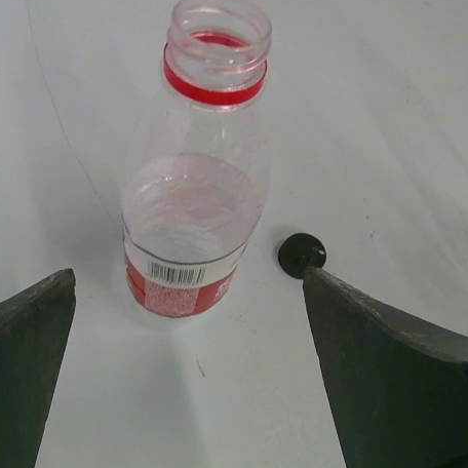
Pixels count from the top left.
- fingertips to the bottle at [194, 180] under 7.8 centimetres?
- Yes
